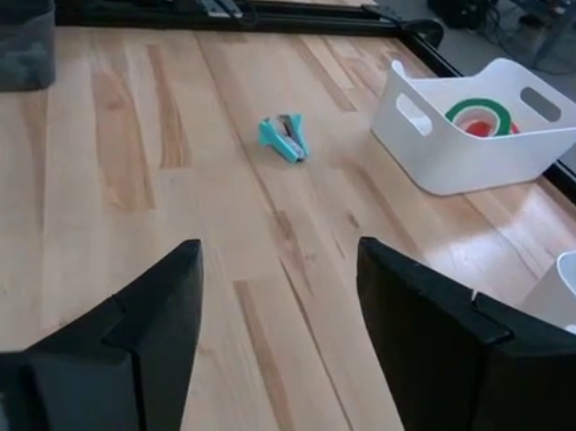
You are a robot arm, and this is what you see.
Prompt: Give me the range from the camera to the tape rolls at 479,117.
Response: The scene depth at the tape rolls at 479,117 is 0.441 meters.

Prompt: Which side would I find the tape rolls at 479,117 on relative to my fingers, left or right?
Response: Compared with the jaws, the tape rolls at 479,117 are off to the right.

Prompt: How far forward along the gripper's axis does the staple remover at 282,139 sit relative to the gripper's fingertips?
Response: The fingertips would draw even with the staple remover at 282,139 after a forward move of 0.332 meters.

Prompt: Gripper aimed at the staple remover at 282,139, within 0.04 meters?
Response: No.

